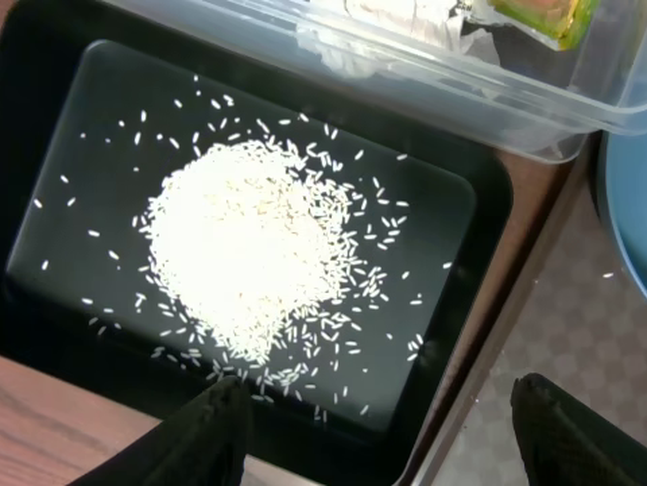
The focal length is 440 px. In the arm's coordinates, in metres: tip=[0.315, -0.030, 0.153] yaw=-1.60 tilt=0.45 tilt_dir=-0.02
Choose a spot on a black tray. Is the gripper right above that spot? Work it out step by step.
Black tray: pixel (58, 95)
Where the gripper would land: (376, 300)
Gap right in the picture: about -0.188 m
Gap up in the picture: about 0.118 m
Picture right, in the arm's axes = (cos(yaw), sin(yaw)) = (cos(-1.60), sin(-1.60)) = (-0.029, -1.000)
Picture up, in the arm's axes = (-sin(yaw), cos(yaw)) = (1.000, -0.029)
Move = gap right * picture right + gap up * picture up = -0.188 * (-0.029, -1.000) + 0.118 * (1.000, -0.029) = (0.123, 0.185) m
Target = tip + move = (0.315, -0.030) + (0.123, 0.185) = (0.438, 0.155) m
Distance to move = sqrt(0.123^2 + 0.185^2) = 0.222 m
Lined up (within 0.02 m)? 0.222 >= 0.02, so no
